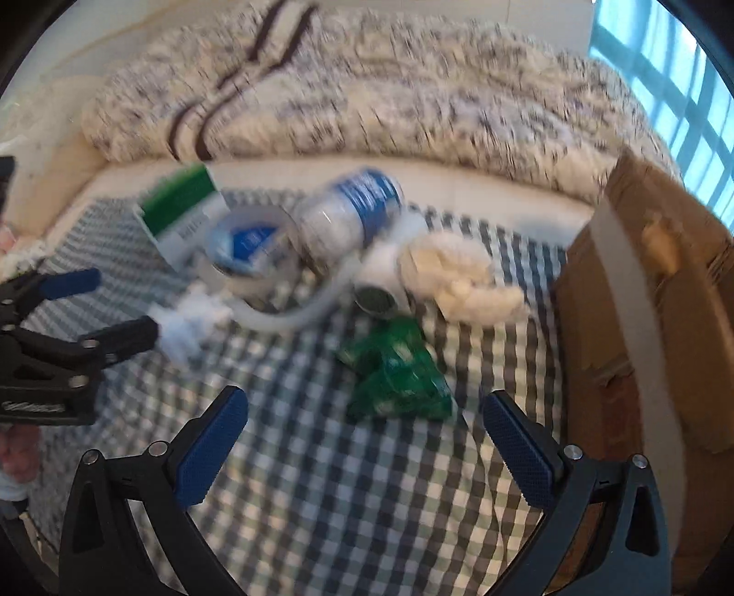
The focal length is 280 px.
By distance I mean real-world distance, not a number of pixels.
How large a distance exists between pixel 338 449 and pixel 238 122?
1.509 feet

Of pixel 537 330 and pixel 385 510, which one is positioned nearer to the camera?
pixel 385 510

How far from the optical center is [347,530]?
5.15 inches

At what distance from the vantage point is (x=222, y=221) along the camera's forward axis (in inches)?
8.31

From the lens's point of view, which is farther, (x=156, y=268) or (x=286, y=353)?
(x=156, y=268)

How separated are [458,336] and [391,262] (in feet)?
0.232

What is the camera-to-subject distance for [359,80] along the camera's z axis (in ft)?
1.242

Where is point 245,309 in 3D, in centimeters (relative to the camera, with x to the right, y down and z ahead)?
(-9.5, 0.1, 20.8)

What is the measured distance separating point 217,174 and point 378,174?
0.290 meters

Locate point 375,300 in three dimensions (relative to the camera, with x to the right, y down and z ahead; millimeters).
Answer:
(6, -5, 194)

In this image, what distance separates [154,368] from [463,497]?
0.816 ft

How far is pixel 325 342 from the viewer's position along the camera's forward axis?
20.2 cm

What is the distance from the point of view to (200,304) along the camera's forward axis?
188 millimetres

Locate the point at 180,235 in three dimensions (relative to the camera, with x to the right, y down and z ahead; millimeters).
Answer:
(-186, -73, 234)

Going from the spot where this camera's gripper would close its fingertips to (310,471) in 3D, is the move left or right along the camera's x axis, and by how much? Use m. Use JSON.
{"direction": "left", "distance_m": 0.036}

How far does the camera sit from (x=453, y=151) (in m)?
0.312

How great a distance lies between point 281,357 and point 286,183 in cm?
23.6

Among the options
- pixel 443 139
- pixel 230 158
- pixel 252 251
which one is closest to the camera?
pixel 252 251

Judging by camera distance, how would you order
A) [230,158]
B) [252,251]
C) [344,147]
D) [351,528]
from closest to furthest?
[351,528]
[252,251]
[344,147]
[230,158]

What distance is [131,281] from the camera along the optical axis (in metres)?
0.237

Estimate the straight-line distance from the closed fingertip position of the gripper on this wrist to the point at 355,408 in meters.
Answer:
0.047

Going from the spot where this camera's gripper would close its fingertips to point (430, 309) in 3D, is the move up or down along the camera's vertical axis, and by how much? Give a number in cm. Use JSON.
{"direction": "up", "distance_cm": 3.5}

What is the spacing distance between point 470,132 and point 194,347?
374 millimetres

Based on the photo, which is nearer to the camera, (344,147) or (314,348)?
(314,348)

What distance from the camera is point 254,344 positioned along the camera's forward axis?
0.201 meters

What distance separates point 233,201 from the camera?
0.980 ft

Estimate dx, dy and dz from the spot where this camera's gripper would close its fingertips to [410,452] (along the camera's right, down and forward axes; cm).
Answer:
(2.6, 5.3, 2.9)
